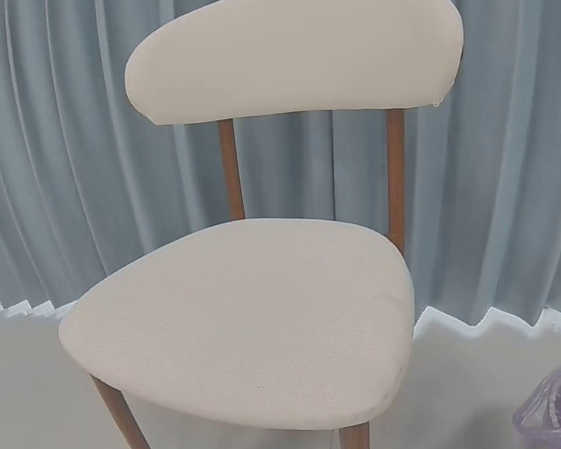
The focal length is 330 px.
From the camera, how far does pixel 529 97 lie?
650 millimetres

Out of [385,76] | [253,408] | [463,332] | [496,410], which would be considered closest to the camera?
[253,408]

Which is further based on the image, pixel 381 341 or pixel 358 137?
pixel 358 137

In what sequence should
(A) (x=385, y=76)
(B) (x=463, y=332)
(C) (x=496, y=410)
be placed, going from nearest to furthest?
1. (A) (x=385, y=76)
2. (C) (x=496, y=410)
3. (B) (x=463, y=332)

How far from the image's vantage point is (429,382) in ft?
2.226

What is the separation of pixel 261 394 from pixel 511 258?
88.2 cm

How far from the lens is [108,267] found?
3.665ft

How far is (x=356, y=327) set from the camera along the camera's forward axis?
27.4cm

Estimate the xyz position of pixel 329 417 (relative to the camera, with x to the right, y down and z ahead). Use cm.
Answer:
(3.0, 13.3, 20.1)

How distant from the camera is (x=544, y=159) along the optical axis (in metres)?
0.667

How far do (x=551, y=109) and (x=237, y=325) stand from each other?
33.59 inches

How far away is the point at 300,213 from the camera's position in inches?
34.42

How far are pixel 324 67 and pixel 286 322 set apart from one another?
1.158ft

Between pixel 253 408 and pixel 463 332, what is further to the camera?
pixel 463 332

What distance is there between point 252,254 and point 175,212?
64.3cm

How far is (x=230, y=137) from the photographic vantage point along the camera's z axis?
2.041 ft

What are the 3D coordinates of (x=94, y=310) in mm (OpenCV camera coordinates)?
(-223, 90, 365)

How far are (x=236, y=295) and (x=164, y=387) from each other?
13.0 cm

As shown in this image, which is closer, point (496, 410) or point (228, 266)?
point (228, 266)

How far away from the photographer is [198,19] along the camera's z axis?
0.485m

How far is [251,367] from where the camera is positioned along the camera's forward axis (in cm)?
25.1

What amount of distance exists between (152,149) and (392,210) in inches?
27.89

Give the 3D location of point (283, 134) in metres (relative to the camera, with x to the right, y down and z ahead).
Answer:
(0.005, -0.218, 0.815)
